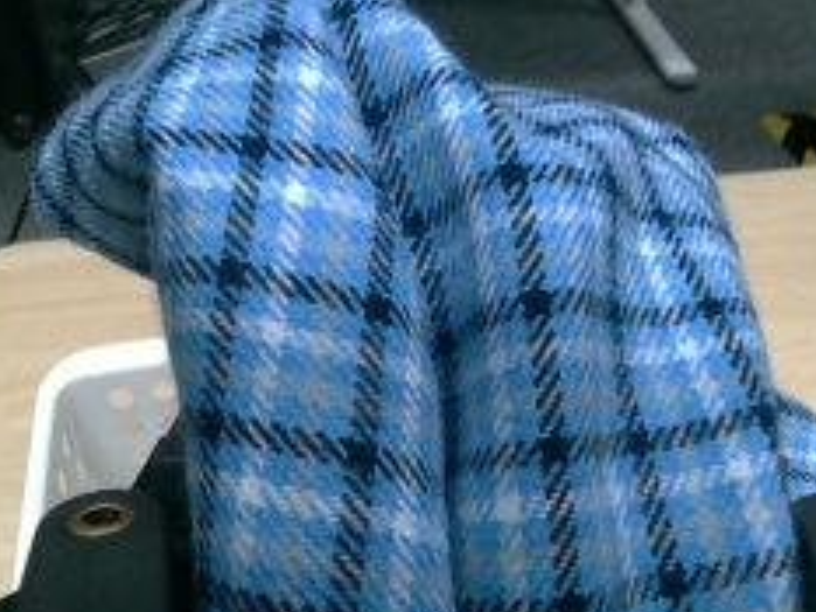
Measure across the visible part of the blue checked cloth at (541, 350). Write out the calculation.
Physical span ≈ 5.1 cm
Edge pixels: (186, 456), (744, 290)
Span in the image = √((744 − 186)² + (456 − 290)²) = 582 px
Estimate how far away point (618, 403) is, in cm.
6.0
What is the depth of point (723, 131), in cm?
159.9
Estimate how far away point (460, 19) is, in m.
1.940
